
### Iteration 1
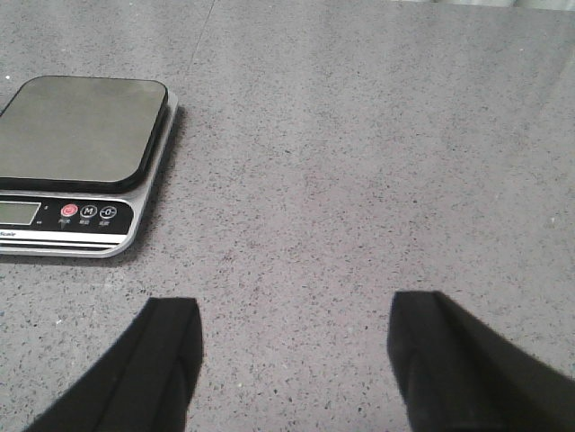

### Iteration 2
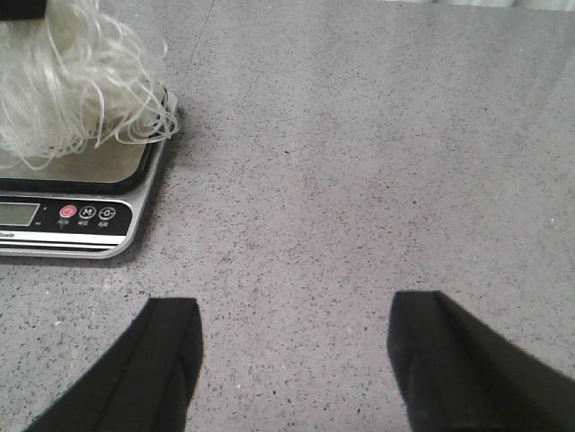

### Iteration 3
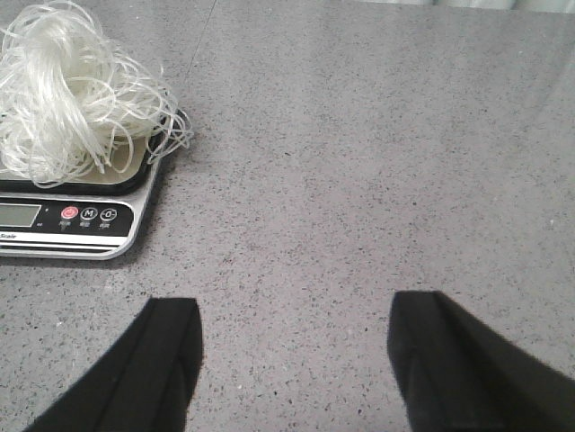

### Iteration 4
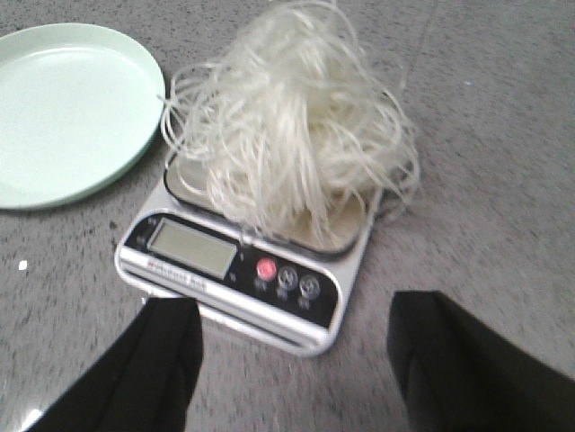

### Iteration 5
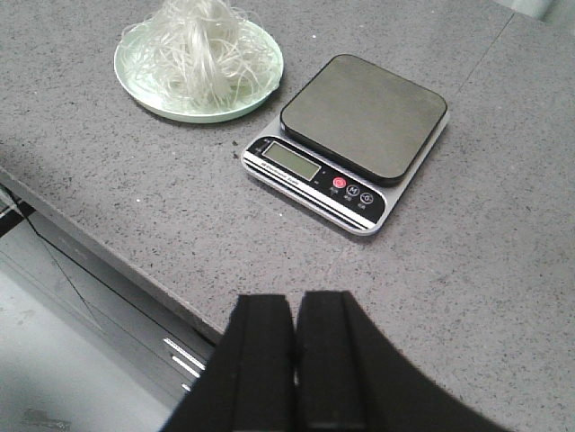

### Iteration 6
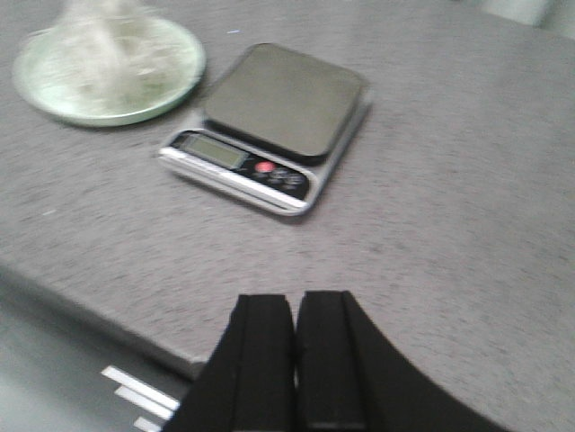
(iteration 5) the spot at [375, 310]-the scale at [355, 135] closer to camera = spot at [375, 310]
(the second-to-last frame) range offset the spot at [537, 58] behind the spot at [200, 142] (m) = 0.15
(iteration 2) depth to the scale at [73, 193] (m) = 0.34
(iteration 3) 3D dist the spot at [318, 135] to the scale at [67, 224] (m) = 0.24
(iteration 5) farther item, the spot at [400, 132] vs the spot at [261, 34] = spot at [261, 34]
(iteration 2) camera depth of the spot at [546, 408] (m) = 0.07
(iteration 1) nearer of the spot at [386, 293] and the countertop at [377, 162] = spot at [386, 293]
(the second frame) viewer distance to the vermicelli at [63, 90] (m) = 0.31
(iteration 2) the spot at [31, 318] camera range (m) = 0.30
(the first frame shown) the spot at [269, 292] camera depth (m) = 0.32
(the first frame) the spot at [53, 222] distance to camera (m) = 0.33
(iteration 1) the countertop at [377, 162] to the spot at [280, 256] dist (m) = 0.14
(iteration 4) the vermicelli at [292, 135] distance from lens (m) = 0.23
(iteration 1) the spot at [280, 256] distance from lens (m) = 0.34
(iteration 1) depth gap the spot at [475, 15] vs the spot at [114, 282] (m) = 0.32
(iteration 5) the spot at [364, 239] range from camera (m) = 0.40
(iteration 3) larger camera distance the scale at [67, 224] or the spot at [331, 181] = spot at [331, 181]
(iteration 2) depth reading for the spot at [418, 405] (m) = 0.09
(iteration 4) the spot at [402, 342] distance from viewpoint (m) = 0.10
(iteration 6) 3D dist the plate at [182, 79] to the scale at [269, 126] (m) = 0.12
